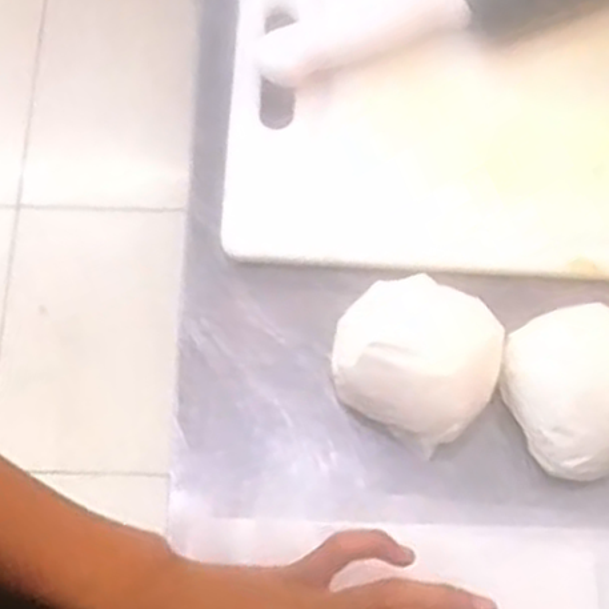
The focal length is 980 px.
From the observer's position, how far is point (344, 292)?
1.808ft

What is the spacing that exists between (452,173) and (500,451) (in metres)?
0.16

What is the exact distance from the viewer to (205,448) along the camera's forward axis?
0.52m

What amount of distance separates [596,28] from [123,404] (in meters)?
0.93

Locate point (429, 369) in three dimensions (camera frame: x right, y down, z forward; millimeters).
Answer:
(61, 32, 477)

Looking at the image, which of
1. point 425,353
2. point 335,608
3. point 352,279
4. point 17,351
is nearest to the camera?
point 335,608

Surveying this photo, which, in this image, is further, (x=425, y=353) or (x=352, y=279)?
(x=352, y=279)

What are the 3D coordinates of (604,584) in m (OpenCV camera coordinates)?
(0.152, 0.142, 0.495)

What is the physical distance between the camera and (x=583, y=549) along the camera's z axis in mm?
503

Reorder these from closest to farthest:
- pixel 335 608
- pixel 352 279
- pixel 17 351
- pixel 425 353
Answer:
pixel 335 608 → pixel 425 353 → pixel 352 279 → pixel 17 351

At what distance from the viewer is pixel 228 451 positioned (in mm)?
518

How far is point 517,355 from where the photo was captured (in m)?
0.51

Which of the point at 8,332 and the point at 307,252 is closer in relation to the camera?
the point at 307,252

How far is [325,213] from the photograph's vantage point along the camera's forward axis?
1.818 ft

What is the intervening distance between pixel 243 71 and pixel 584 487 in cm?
29.8

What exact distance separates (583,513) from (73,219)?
1054 millimetres

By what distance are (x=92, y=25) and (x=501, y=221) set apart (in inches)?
42.91

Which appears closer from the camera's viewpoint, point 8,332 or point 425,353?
point 425,353

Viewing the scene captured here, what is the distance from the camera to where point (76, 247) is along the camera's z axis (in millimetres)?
1407

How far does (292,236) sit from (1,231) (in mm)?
957

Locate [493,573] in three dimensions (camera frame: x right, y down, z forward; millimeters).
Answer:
(96, 137, 498)

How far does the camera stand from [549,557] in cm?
50.1

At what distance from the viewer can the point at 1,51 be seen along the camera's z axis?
146.9 centimetres
